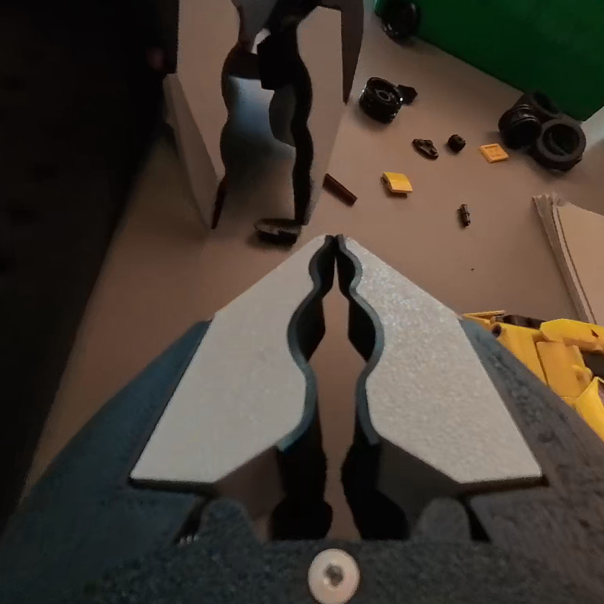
- I want to know how far the spot at pixel [147, 506] is from the camera.
- 64 millimetres
- How far is the wheel seen at [378, 100] from where the picture was taken?
- 291 millimetres
- What depth would a depth sensor at the camera report for the spot at pixel [320, 471]?
- 167 millimetres
- Given the spot at pixel [600, 27] and the spot at pixel [345, 406], return the one farther from the camera.
- the spot at pixel [600, 27]
